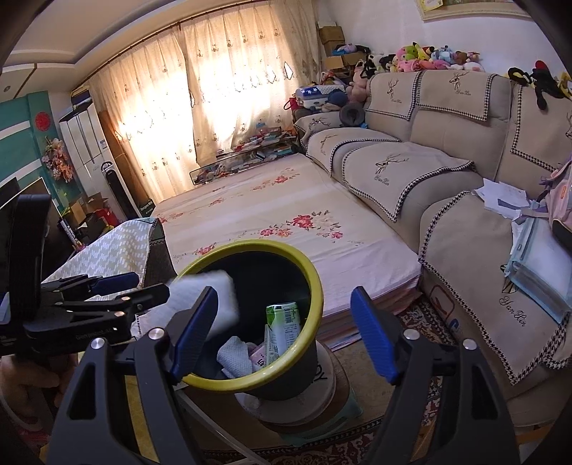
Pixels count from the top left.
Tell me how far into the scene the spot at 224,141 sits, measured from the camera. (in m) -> I'd say 2.54 m.
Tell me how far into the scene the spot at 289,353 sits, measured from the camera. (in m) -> I'd say 0.19 m.
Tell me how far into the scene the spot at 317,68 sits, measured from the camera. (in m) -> I'd say 2.15 m.
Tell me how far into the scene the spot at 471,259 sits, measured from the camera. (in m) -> I'd say 0.46 m.
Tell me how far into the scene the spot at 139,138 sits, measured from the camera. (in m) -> I'd say 2.17 m.
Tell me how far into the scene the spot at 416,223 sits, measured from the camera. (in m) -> I'd say 0.73 m.
